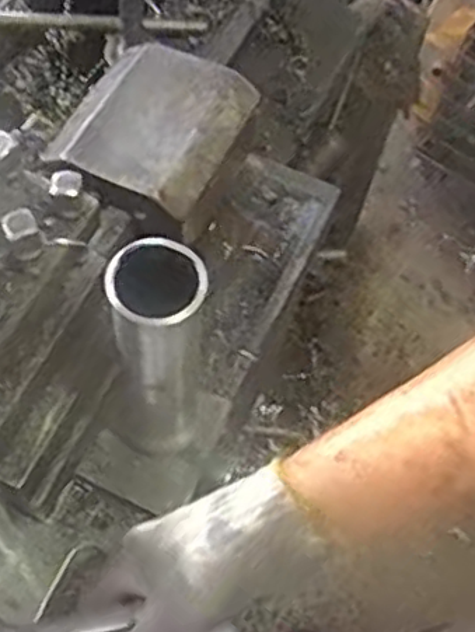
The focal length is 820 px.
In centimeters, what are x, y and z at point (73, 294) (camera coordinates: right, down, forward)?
(-10.6, -1.3, 52.5)

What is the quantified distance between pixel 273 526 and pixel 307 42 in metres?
0.674

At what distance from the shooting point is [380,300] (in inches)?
65.19

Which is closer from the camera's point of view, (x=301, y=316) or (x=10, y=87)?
(x=10, y=87)

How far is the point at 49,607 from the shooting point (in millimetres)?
529

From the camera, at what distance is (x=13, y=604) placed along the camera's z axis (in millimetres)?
528

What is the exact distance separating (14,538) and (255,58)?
57.1 cm

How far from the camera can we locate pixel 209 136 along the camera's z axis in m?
0.601

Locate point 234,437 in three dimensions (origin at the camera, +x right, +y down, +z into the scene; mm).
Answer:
(-6, 219, 1478)

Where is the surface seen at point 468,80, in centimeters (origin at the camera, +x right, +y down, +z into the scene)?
(39.9, -40.9, 149.7)

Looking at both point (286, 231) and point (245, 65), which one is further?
point (245, 65)

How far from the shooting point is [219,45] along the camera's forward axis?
0.830m

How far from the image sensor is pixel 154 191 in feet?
1.883

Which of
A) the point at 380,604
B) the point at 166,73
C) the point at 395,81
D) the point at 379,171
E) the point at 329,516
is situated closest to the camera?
the point at 329,516

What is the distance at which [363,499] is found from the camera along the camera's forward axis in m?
0.413

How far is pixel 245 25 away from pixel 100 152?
0.334m

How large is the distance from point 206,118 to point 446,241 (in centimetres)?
124.5

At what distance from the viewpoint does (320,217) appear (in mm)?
681

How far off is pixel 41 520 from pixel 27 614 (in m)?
0.061

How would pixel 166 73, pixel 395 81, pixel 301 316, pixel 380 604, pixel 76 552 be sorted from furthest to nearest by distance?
pixel 301 316, pixel 380 604, pixel 395 81, pixel 166 73, pixel 76 552

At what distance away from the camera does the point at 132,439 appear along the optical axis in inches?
22.29

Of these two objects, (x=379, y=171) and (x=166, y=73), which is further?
(x=379, y=171)

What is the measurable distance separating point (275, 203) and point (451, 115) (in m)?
0.990
